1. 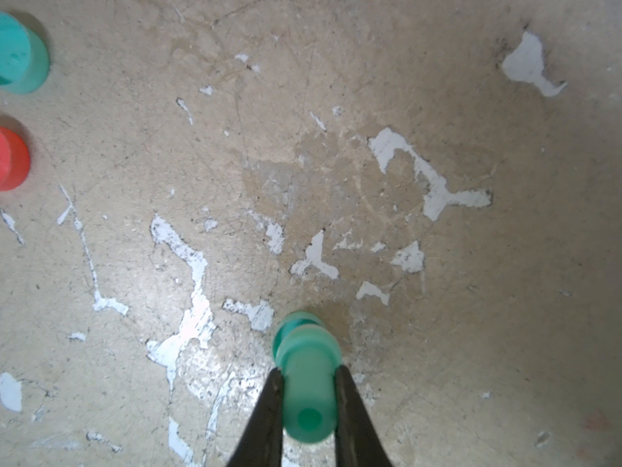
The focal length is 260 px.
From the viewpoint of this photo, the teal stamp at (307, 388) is 80 mm away.
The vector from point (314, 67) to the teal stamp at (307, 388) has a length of 117 mm.
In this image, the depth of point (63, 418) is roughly 119 mm.
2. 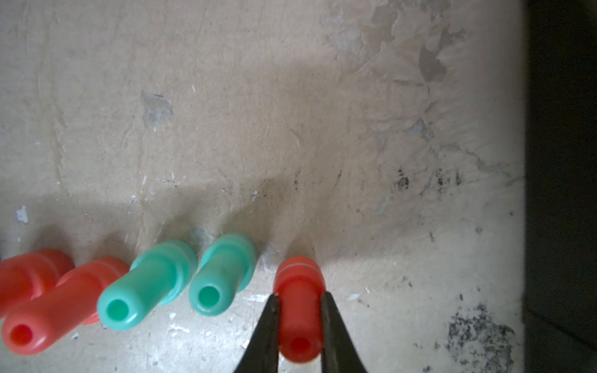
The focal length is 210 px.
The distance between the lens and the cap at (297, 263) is 105 mm.
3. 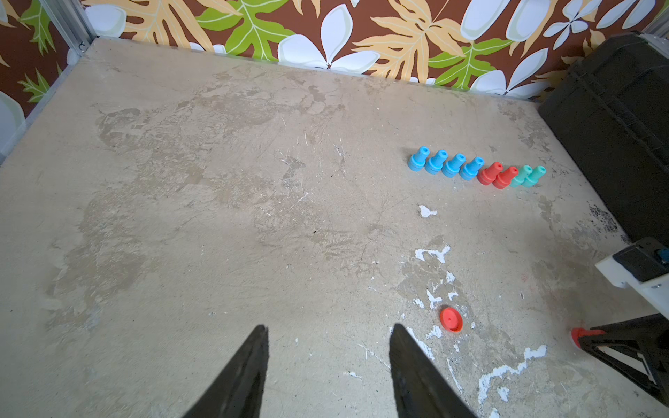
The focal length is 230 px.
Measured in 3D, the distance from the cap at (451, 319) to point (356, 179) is 223 mm.
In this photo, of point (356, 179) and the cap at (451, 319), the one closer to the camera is the cap at (451, 319).
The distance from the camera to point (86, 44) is 435 mm.
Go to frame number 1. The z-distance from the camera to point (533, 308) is 129 mm.
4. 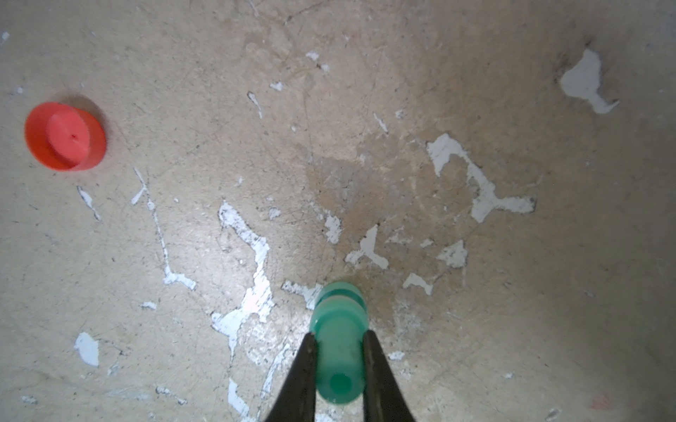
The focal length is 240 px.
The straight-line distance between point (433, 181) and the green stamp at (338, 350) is 82 mm.
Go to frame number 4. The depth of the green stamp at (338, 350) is 81 mm.
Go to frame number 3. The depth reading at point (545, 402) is 274 mm.
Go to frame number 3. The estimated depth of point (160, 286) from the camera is 253 mm.
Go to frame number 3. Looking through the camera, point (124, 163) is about 313 mm away.
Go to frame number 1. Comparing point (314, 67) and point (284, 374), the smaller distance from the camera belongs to point (284, 374).
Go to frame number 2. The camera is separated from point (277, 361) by 76 mm.
